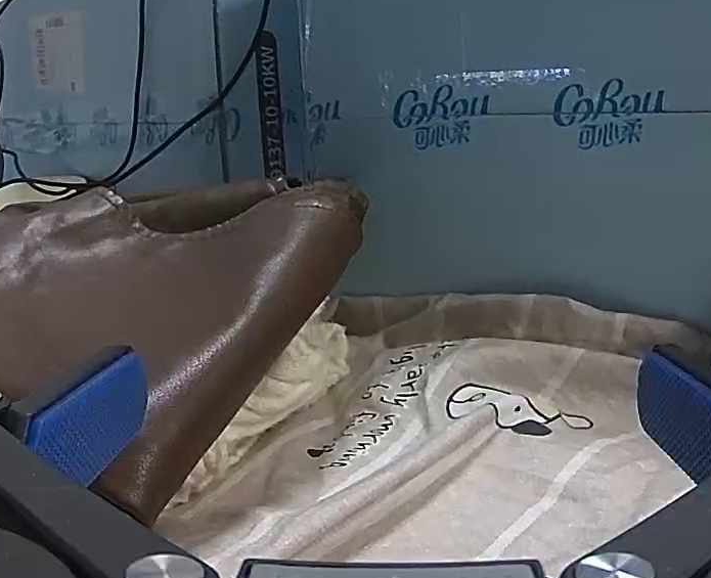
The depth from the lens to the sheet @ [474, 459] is 303 mm.
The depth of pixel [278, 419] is 343 mm.
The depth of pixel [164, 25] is 523 mm.
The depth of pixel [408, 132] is 406 mm.
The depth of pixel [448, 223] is 407 mm.
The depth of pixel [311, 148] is 442 mm.
